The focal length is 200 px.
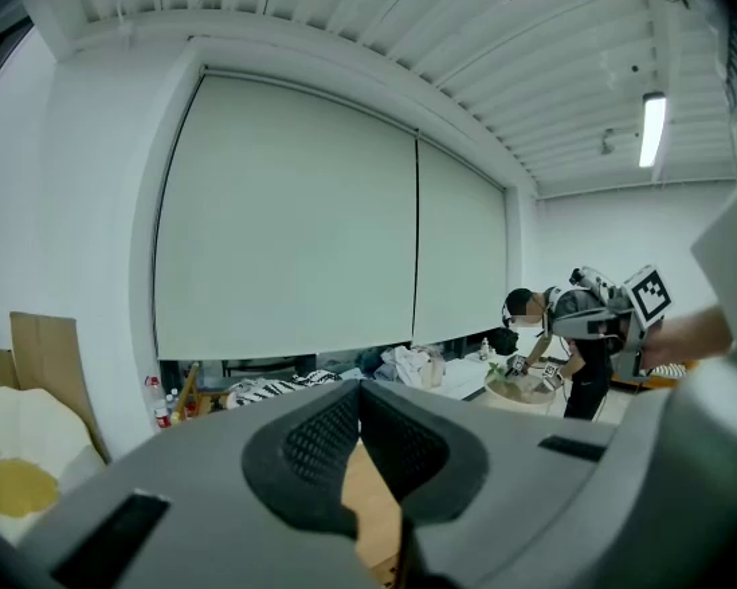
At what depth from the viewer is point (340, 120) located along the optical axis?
1.159 metres

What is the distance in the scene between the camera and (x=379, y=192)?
4.528 feet

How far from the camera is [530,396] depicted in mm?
1240

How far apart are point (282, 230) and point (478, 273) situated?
6.616 feet

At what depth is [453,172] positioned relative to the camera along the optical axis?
5.899ft

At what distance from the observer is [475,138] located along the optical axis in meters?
1.611

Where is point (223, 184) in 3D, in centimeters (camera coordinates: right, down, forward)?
(-80.3, -60.6, 87.7)

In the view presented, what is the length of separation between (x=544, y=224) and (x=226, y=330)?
4.346 m

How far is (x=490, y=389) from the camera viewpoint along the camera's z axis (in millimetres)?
1378

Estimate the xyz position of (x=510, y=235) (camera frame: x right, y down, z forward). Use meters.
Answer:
(1.986, -0.796, 2.434)

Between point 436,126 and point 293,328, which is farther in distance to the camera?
point 436,126

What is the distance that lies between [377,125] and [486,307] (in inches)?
87.79

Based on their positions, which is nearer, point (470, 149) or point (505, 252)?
point (470, 149)

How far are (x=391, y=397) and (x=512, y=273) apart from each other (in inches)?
122.02

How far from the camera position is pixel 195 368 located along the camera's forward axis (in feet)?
2.427

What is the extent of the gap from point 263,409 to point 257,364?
188.3 centimetres

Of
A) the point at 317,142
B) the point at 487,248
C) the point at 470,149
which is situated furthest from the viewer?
the point at 487,248

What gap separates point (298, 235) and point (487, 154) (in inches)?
86.09

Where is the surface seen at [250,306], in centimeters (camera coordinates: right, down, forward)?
(-66.1, 7.4, 103.4)

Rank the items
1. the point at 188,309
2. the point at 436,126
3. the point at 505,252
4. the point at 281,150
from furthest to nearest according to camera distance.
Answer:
the point at 505,252, the point at 436,126, the point at 281,150, the point at 188,309

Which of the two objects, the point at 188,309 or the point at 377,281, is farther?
the point at 377,281

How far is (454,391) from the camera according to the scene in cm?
173.7

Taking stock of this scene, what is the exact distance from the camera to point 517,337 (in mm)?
2214
